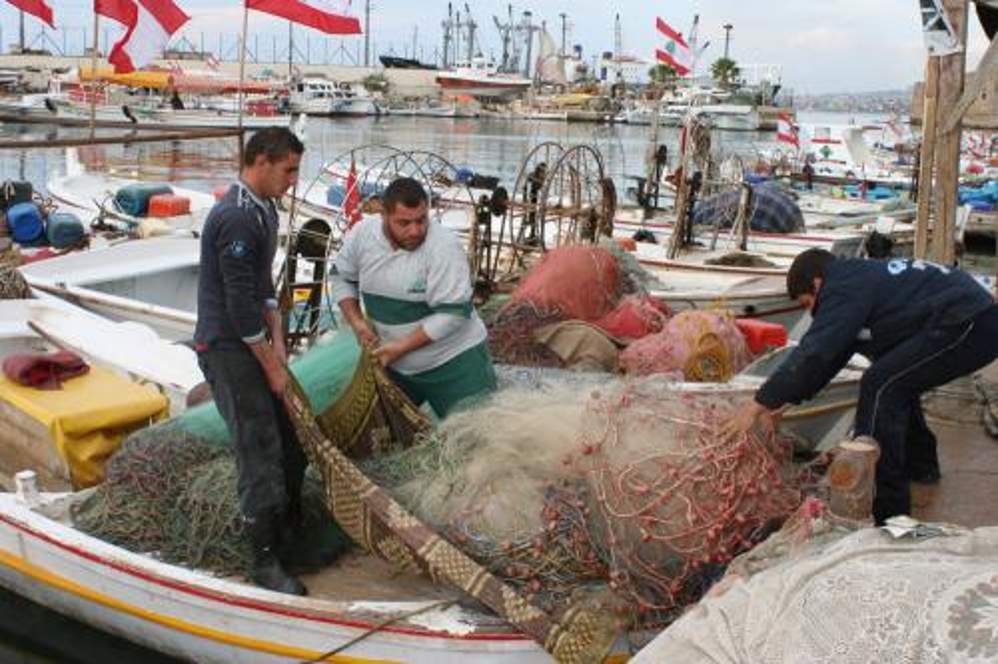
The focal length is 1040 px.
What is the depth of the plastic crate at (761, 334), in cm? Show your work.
Edges: (738, 330), (787, 331)
True span ≈ 32.6 cm
Span in pixels = √((787 - 738)² + (331 - 330)²) = 49 px
Distance from the camera = focal length × true span / span in pixels = 1040 × 32.6 / 49 = 691.9 cm
